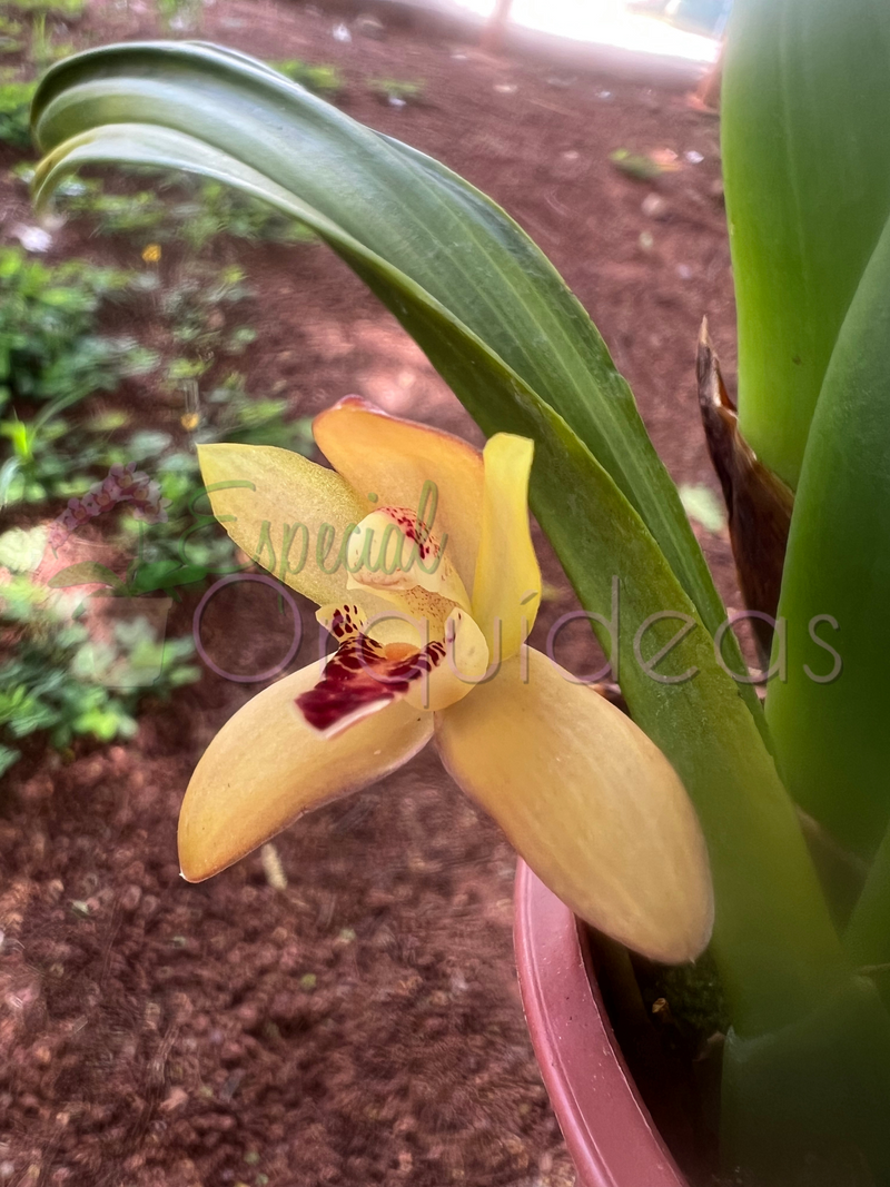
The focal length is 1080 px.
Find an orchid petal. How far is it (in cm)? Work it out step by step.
Location: (585, 804)
Opposite edges: (483, 684), (704, 945)
Size in the image = √((704 − 483)² + (945 − 684)²) = 342 px
Actual size ≈ 3.5 cm
Depth = focal length × actual size ÷ size in the image = 1080 × 3.5 ÷ 342 = 11.1 cm
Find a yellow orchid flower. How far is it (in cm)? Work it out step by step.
Location: (436, 678)
Opposite edges: (231, 445), (688, 958)
Size in the image = √((688 − 231)² + (958 − 445)²) = 687 px
Actual size ≈ 7.4 cm
Depth = focal length × actual size ÷ size in the image = 1080 × 7.4 ÷ 687 = 11.6 cm
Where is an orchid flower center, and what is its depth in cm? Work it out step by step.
Location: (403, 556)
Opposite edges: (353, 532), (468, 599)
Size in the image = √((468 − 353)² + (599 − 532)²) = 133 px
Actual size ≈ 1.5 cm
Depth = focal length × actual size ÷ size in the image = 1080 × 1.5 ÷ 133 = 12.2 cm
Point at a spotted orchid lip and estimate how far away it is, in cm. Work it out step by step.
Location: (365, 680)
Opposite edges: (303, 714), (441, 641)
Size in the image = √((441 − 303)² + (714 − 641)²) = 156 px
Actual size ≈ 1.7 cm
Depth = focal length × actual size ÷ size in the image = 1080 × 1.7 ÷ 156 = 11.8 cm
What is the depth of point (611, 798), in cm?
11.0
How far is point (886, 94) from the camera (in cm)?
12.5
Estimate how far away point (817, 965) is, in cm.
12.2
